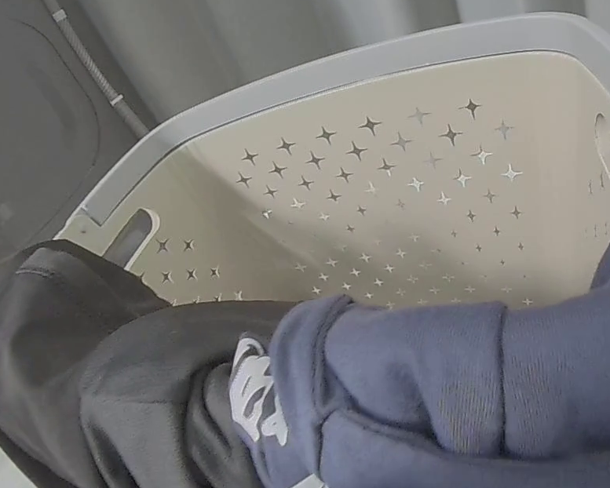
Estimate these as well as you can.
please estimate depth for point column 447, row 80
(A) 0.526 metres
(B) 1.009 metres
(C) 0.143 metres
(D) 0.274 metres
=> (D) 0.274 metres
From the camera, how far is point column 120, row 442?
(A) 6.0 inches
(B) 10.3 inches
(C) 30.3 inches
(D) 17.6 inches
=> (A) 6.0 inches
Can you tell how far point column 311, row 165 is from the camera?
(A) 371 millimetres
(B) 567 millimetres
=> (A) 371 millimetres
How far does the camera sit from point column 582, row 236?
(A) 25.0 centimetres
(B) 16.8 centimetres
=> (A) 25.0 centimetres
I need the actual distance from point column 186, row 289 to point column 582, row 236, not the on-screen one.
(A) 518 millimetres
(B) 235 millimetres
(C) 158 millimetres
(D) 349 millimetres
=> (D) 349 millimetres
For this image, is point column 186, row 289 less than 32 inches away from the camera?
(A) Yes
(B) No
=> (A) Yes
